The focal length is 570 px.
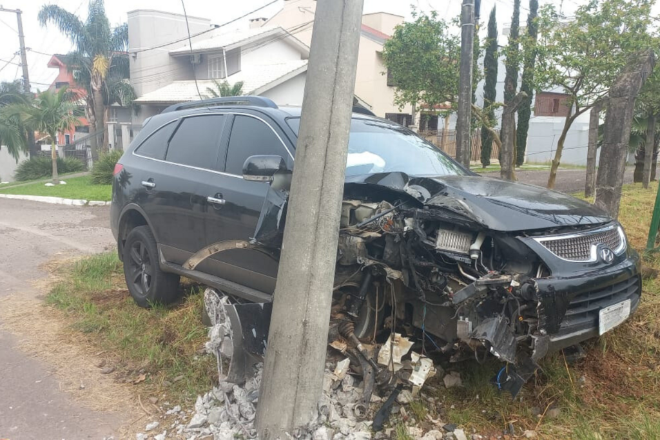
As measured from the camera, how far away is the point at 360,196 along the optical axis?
12.9 feet

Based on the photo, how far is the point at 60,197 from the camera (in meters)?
15.9

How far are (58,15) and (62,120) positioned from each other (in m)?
12.4

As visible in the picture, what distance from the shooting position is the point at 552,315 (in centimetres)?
313

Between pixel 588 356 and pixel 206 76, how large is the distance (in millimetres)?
26886

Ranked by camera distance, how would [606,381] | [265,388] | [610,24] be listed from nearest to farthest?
1. [265,388]
2. [606,381]
3. [610,24]

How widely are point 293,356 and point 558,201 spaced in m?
2.06

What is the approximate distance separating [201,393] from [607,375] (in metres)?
2.79

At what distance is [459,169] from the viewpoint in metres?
4.92

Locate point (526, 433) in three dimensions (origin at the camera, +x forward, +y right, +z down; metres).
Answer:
(3.34, 1.15, 1.25)

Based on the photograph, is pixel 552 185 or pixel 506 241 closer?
pixel 506 241

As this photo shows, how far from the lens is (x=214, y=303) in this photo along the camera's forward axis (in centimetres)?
421

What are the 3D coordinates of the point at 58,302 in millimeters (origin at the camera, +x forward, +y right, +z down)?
(5992, -2850, 868)

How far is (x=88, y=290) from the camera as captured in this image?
625cm

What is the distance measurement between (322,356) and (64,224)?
31.7 ft

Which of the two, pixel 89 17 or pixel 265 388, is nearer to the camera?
pixel 265 388

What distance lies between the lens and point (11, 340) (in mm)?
5105

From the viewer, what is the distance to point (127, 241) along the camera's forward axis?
18.8 feet

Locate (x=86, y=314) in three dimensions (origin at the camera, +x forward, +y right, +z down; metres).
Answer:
(5.55, -2.37, 0.92)

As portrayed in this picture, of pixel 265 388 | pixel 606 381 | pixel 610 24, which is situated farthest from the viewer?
pixel 610 24

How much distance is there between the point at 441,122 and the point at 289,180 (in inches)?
1218

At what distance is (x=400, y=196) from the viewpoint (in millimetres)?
3771

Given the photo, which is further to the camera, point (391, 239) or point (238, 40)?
point (238, 40)
